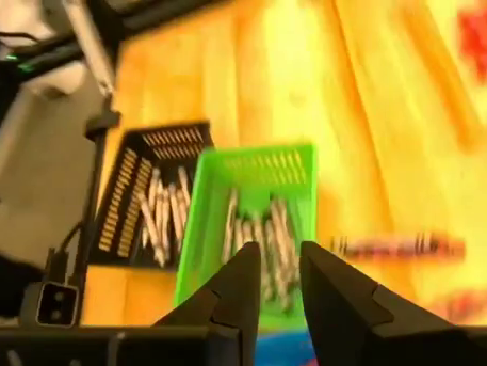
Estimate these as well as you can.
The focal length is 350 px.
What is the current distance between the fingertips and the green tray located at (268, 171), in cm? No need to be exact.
23

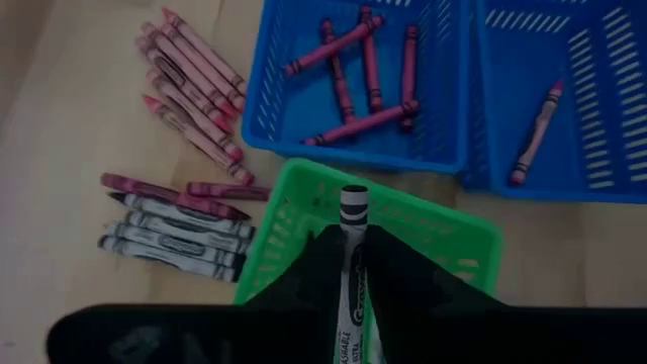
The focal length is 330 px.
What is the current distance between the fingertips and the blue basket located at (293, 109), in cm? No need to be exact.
13

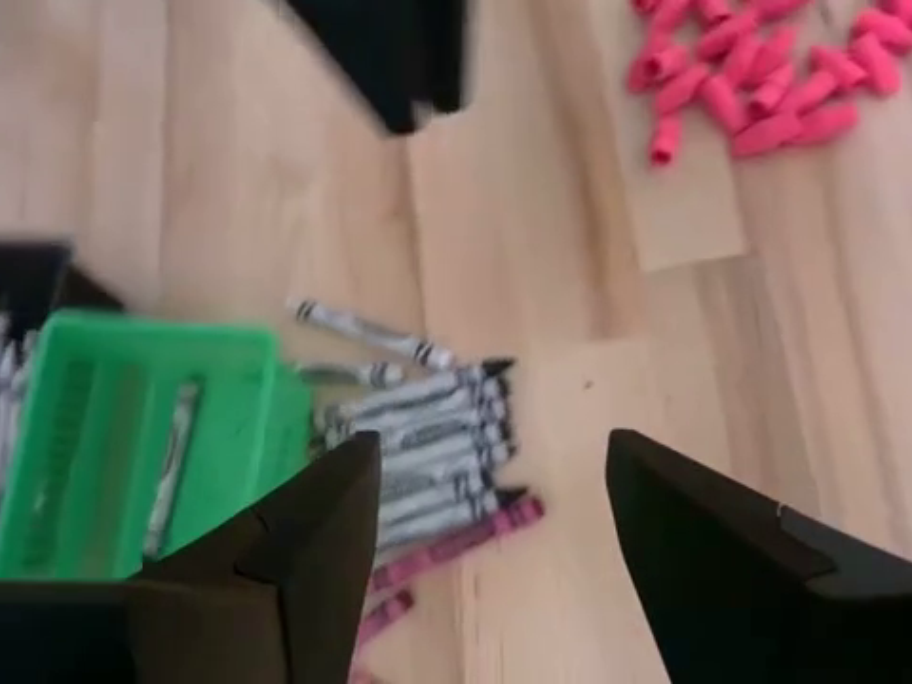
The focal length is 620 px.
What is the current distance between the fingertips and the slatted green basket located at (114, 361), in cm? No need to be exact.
24

